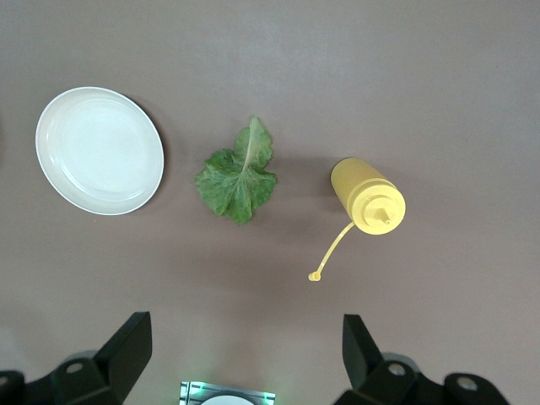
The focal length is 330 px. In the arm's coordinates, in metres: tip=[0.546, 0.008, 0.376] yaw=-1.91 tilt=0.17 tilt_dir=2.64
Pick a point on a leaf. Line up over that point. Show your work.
Leaf: at (233, 185)
Going straight down, the gripper lands at: (269, 176)
Error right in the picture ~ -0.058 m
Error up in the picture ~ -0.014 m
Picture right, in the arm's axes = (cos(yaw), sin(yaw)) = (cos(-1.91), sin(-1.91)) = (-0.333, -0.943)
Picture up, in the arm's axes = (-sin(yaw), cos(yaw)) = (0.943, -0.333)
Move = error right * picture right + error up * picture up = -0.058 * (-0.333, -0.943) + (-0.014) * (0.943, -0.333) = (0.006, 0.059) m
Target = tip + move = (0.546, 0.008) + (0.006, 0.059) = (0.552, 0.067) m
Length of the move = sqrt(0.006**2 + 0.059**2) = 0.059 m
Lined up before moving (within 0.02 m)? 0.059 >= 0.02, so no
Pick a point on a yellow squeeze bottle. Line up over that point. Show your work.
Yellow squeeze bottle: at (374, 204)
Going straight down, the gripper lands at: (269, 176)
Error right in the picture ~ 0.120 m
Error up in the picture ~ -0.001 m
Picture right, in the arm's axes = (cos(yaw), sin(yaw)) = (cos(-1.91), sin(-1.91)) = (-0.333, -0.943)
Picture up, in the arm's axes = (-sin(yaw), cos(yaw)) = (0.943, -0.333)
Move = error right * picture right + error up * picture up = 0.120 * (-0.333, -0.943) + (-0.001) * (0.943, -0.333) = (-0.041, -0.113) m
Target = tip + move = (0.546, 0.008) + (-0.041, -0.113) = (0.505, -0.105) m
Length of the move = sqrt((-0.041)**2 + (-0.113)**2) = 0.120 m
Lined up before moving (within 0.02 m)? 0.120 >= 0.02, so no
